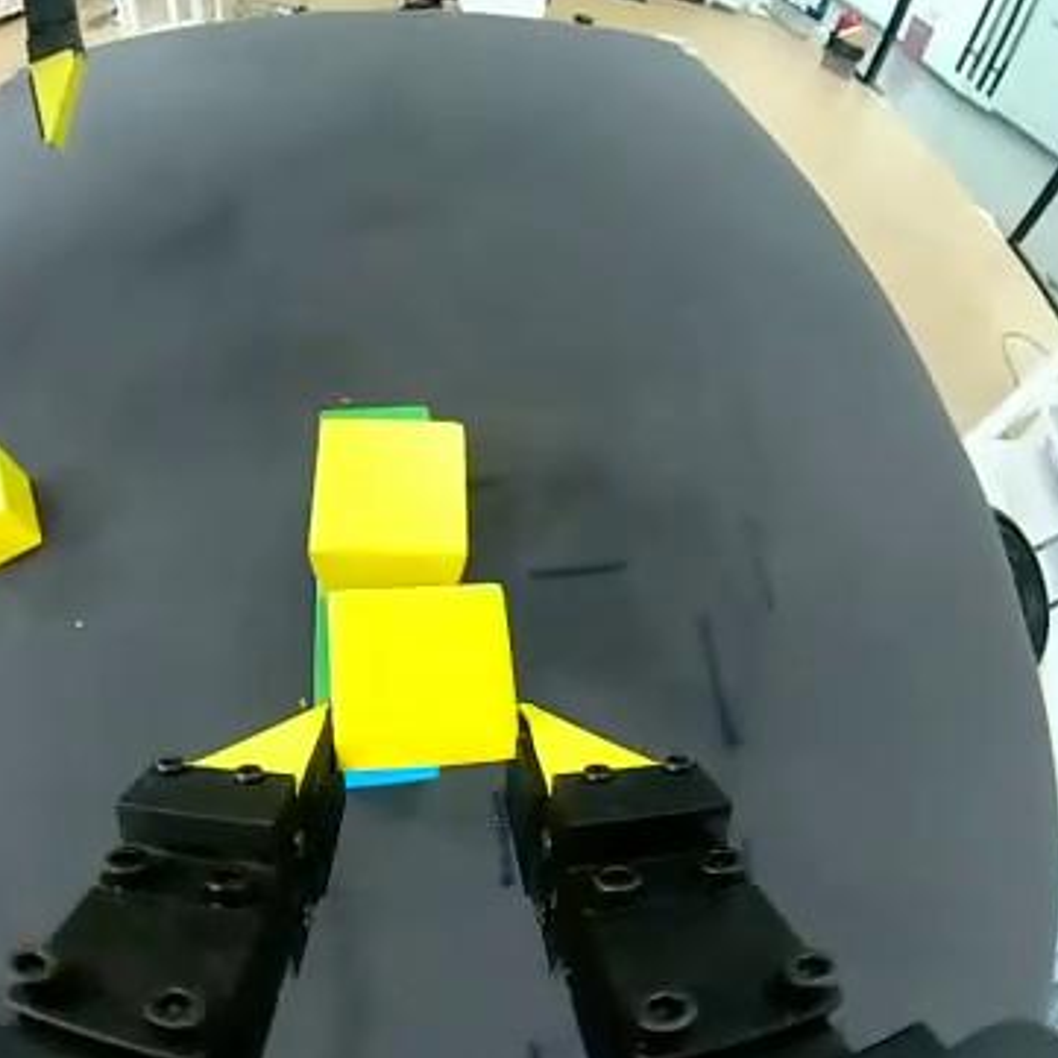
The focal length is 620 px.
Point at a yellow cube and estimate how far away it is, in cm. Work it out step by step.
Position in the image: (423, 698)
Endpoints: (333, 681), (512, 673)
Size in pixels = √((512 − 333)² + (681 − 673)²) = 179 px
Actual size ≈ 3.1 cm
Depth = focal length × actual size / size in pixels = 620 × 3.1 / 179 = 10.7 cm
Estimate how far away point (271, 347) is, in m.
0.244
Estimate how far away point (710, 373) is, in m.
0.259
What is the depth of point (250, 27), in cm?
41.3
